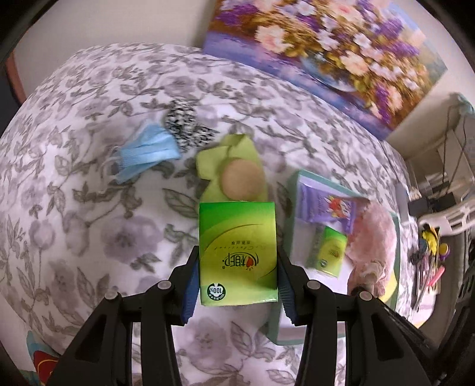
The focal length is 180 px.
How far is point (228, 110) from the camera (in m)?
0.273
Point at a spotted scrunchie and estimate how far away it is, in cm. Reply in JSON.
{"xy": [182, 123], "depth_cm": 19.9}
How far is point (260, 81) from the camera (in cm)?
34.4
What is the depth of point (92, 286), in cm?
15.3
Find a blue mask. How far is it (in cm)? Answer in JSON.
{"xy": [156, 145], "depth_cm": 20.4}
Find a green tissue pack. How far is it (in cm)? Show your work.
Position in the image: (238, 244)
Edge pixels: (199, 254), (276, 252)
Size in pixels = sqrt((276 - 199)**2 + (254 - 252)**2) = 77 px
Real size ~ 4.4 cm
Depth = focal length * real size / size in pixels = 180 * 4.4 / 77 = 10.3 cm
